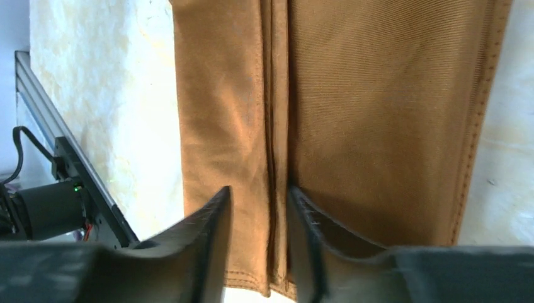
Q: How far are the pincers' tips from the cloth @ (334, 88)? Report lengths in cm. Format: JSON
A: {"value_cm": 6.6}
